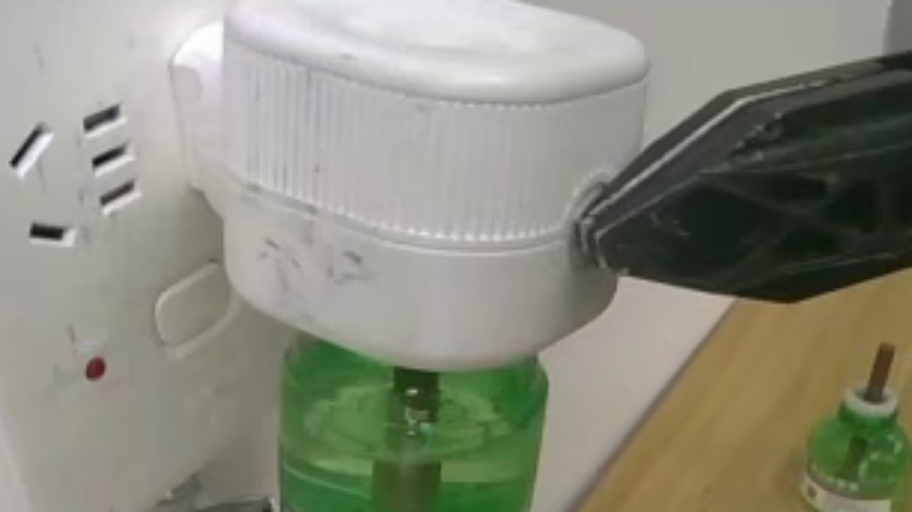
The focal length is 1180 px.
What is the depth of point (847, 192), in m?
0.154
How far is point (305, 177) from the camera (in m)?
0.148
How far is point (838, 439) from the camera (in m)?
0.456
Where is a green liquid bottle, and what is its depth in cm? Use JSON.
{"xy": [406, 465], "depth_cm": 18.3}
